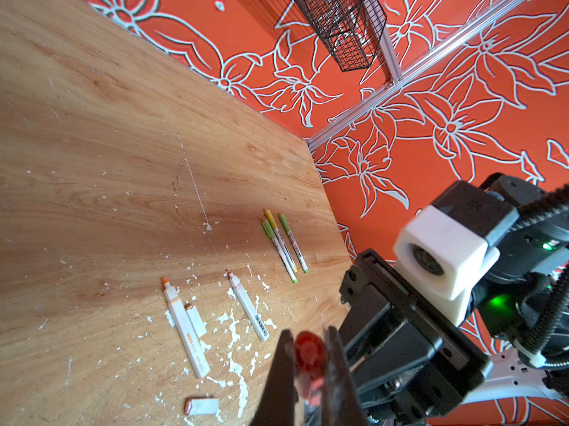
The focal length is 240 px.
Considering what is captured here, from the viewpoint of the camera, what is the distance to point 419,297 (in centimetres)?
16.1

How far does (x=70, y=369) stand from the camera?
0.757 ft

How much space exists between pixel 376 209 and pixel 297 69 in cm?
51.1

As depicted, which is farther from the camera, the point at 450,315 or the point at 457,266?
the point at 450,315

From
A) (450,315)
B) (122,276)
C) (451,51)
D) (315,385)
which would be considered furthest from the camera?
(451,51)

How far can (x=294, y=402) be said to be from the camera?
0.063 m

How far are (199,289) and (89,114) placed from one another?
0.263 meters

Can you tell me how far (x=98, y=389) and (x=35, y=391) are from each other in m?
0.043

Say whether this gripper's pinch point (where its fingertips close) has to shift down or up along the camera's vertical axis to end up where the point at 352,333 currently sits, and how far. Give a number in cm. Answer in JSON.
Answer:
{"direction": "down", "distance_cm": 2.4}

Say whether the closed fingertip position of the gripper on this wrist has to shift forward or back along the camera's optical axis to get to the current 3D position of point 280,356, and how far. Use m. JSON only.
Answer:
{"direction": "back", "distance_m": 0.017}

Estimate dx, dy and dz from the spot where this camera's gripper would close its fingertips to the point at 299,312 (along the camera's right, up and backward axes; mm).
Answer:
(27, -142, -399)

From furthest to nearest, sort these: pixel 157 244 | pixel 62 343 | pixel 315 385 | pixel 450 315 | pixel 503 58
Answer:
1. pixel 503 58
2. pixel 157 244
3. pixel 62 343
4. pixel 450 315
5. pixel 315 385

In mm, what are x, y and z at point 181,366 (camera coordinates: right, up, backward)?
(-118, -167, -295)

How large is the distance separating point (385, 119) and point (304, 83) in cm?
34.0

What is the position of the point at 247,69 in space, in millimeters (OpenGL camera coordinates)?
(-94, 353, -626)

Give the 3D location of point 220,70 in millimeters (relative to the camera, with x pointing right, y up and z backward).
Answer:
(-157, 337, -608)

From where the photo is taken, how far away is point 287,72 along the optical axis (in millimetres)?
671

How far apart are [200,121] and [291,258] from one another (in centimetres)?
33.1

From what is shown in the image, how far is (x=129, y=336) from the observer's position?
0.271 m

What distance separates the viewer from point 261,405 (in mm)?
62

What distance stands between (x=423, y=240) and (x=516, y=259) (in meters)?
0.118

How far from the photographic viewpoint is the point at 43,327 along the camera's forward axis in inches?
9.03

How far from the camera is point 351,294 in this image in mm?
201

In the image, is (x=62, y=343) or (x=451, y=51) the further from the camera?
(x=451, y=51)

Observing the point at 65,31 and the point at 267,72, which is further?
the point at 267,72

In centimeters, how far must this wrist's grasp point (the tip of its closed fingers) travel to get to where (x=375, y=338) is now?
9.6

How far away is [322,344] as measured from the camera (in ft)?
0.276
